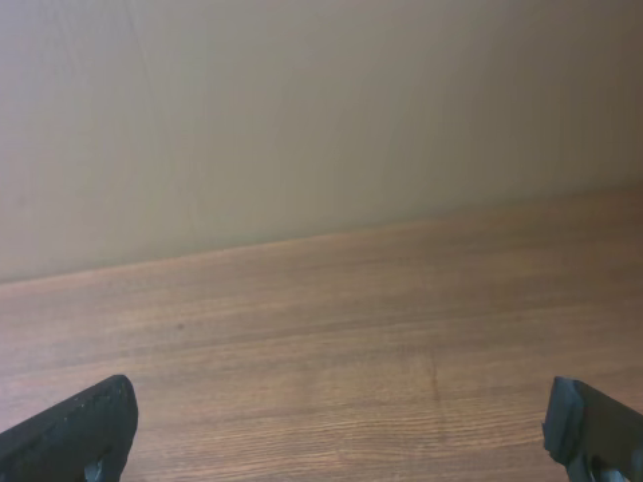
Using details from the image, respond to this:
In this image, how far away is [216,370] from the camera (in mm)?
403

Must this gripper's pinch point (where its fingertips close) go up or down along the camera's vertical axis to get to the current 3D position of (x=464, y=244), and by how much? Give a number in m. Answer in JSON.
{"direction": "up", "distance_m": 0.030}

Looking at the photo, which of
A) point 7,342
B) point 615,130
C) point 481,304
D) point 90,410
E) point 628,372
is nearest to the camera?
point 90,410

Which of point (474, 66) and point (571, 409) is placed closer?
point (571, 409)

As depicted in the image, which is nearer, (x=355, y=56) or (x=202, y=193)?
(x=355, y=56)

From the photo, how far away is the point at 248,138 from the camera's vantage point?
0.590m

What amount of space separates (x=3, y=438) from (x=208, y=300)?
464 millimetres

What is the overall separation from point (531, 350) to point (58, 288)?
0.614 metres

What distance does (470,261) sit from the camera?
48.7 centimetres

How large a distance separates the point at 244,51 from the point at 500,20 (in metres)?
0.317

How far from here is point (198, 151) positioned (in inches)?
23.67

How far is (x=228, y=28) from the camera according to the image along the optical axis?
534 mm

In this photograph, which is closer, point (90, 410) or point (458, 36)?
point (90, 410)

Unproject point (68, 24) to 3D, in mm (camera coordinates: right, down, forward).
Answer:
(-304, -262, 539)

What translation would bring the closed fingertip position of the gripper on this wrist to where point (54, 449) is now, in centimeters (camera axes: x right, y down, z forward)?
(-4.8, -0.2, -2.4)

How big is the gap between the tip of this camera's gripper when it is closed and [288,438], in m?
0.250

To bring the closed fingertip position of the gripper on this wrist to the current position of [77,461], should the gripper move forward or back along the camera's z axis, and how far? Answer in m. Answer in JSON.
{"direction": "back", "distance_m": 0.017}

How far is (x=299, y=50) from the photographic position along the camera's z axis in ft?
1.774

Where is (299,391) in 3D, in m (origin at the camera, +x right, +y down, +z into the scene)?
(-0.018, 0.124, 0.359)

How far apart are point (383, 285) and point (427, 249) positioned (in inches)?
3.60

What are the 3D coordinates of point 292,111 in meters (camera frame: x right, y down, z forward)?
(-0.037, -0.170, 0.573)

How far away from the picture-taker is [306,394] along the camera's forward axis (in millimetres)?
354

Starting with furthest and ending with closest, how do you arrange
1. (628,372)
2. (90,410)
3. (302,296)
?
(302,296) → (628,372) → (90,410)

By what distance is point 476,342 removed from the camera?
36.9cm

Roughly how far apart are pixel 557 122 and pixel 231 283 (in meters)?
0.481

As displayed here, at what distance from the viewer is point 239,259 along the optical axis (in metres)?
0.609

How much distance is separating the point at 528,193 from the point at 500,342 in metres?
0.323
